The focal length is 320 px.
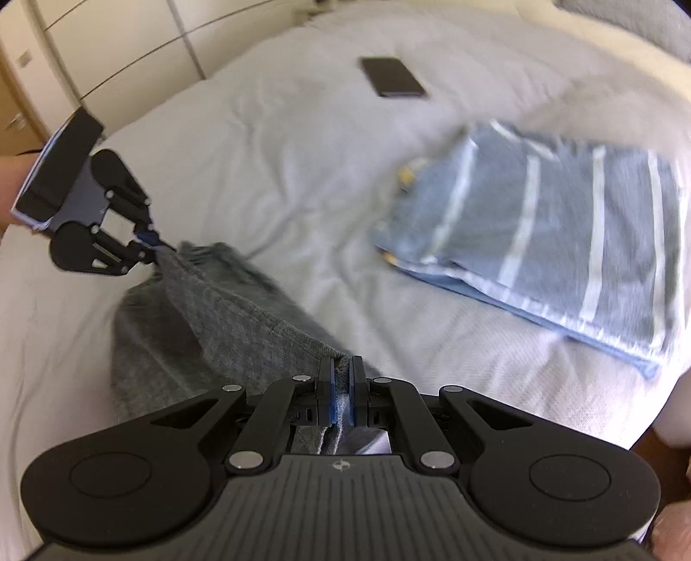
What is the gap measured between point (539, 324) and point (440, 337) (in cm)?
9.0

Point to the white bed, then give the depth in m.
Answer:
[268,164], 0.451 m

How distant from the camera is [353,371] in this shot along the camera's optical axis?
0.390ft

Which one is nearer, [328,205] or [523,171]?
[523,171]

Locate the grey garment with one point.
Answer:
(207, 319)

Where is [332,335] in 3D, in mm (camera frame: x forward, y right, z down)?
(281, -12, 36)

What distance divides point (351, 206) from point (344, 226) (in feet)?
0.102

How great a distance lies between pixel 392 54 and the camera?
464 mm

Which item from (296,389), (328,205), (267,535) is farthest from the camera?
(328,205)

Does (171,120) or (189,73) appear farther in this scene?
(189,73)

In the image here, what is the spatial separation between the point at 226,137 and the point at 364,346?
1.673 feet

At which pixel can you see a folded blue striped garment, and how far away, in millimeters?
[539,237], 245 millimeters

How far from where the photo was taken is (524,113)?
0.378 metres

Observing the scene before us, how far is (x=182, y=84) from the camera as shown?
1539 mm

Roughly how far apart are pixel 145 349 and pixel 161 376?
1.89 inches

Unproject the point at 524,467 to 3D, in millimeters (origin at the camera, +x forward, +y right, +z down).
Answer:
(49, 35, 34)

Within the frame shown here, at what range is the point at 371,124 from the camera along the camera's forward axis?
39.3cm

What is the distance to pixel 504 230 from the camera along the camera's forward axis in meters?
0.260

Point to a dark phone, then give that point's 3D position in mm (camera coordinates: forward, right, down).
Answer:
[393,77], at (419, 75, -346)

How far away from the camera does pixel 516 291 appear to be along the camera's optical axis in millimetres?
238

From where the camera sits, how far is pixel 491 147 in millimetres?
312
